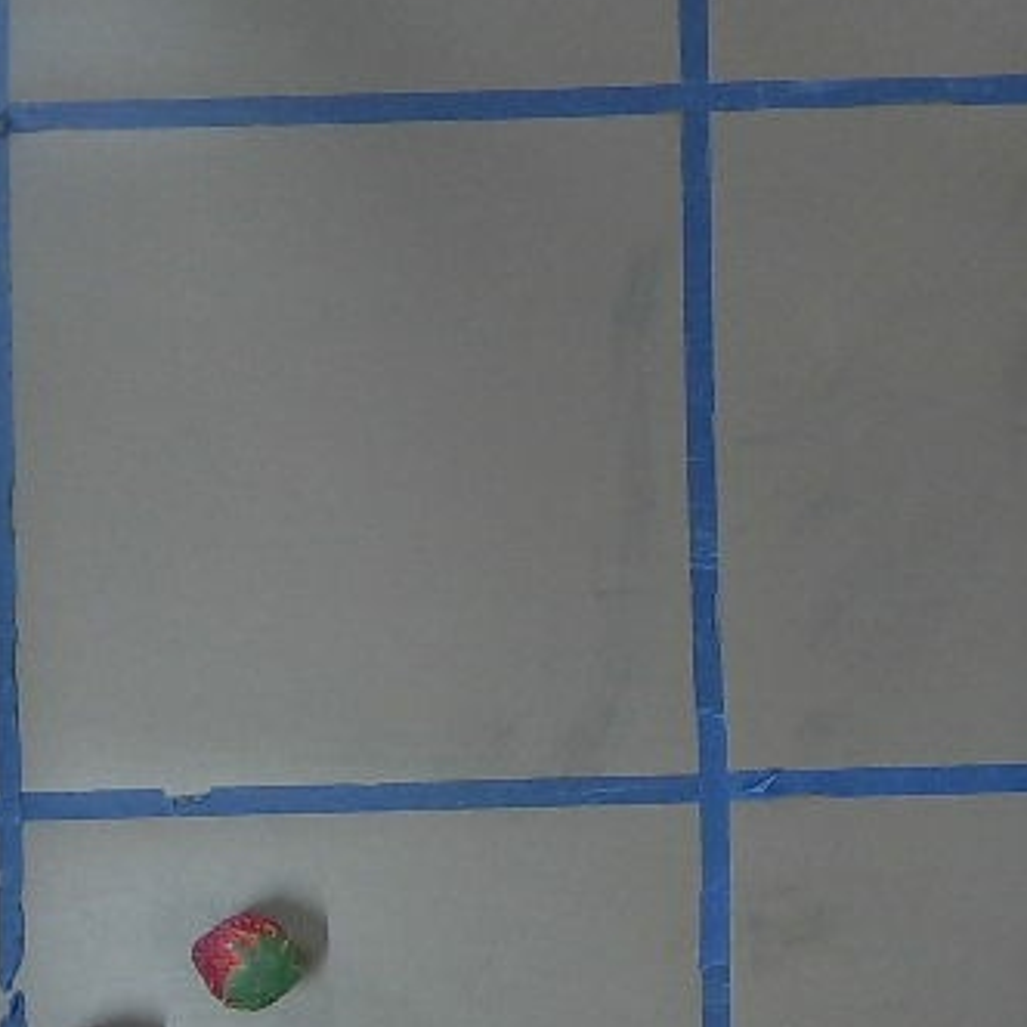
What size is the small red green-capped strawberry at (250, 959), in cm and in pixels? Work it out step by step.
True size ≈ 2.9 cm
Endpoints: (208, 988), (286, 936)
Apparent size = √((286 − 208)² + (988 − 936)²) = 94 px
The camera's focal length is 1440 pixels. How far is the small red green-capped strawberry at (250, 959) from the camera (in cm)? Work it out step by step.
Depth = focal length × true size / apparent size = 1440 × 2.9 / 94 = 44.4 cm
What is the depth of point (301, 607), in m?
0.496
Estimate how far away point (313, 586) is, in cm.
49.6
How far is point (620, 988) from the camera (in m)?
0.498
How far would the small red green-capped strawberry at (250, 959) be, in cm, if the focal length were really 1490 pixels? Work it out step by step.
Depth = focal length × true size / apparent size = 1490 × 2.9 / 94 = 46.0 cm
